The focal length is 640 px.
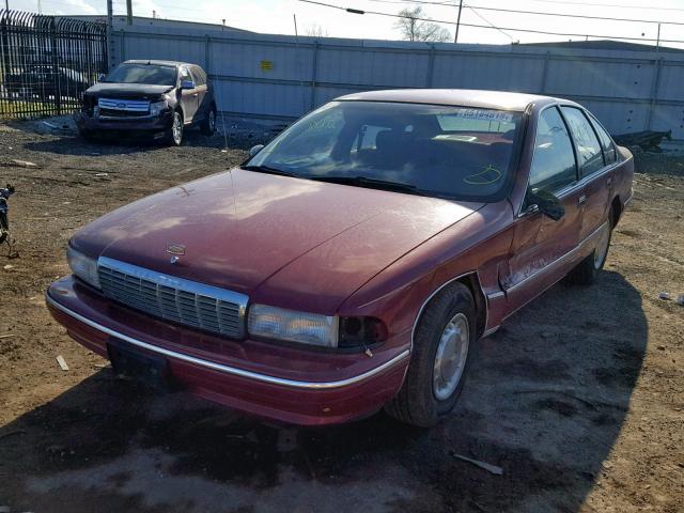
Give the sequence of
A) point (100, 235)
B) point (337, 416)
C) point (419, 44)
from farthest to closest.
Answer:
1. point (419, 44)
2. point (100, 235)
3. point (337, 416)

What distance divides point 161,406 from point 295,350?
1.15 meters

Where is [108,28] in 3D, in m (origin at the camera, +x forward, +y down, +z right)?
(17.86, -6.37, -6.52)

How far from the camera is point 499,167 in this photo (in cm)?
365

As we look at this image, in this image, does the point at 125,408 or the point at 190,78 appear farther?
the point at 190,78

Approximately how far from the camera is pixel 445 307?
114 inches

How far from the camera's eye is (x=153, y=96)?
39.8 ft

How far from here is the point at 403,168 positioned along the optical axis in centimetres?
373

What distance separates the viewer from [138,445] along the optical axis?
9.69 feet

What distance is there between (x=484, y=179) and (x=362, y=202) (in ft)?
2.47

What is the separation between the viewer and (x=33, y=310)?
433cm

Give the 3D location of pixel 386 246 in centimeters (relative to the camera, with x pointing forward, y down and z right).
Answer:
(281, -4, 19)

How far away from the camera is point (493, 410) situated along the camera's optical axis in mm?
3404

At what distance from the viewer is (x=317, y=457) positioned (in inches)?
114

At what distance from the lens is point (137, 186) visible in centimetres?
878

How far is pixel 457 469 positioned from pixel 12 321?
3002 mm

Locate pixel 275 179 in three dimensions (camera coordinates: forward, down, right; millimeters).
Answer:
(3820, -463, -399)

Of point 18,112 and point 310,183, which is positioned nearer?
point 310,183

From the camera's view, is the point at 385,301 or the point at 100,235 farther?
the point at 100,235

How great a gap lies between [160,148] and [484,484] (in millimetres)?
11127

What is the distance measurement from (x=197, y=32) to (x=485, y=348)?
16.2 m

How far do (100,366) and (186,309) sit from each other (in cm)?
133

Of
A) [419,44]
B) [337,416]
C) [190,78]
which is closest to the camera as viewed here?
[337,416]
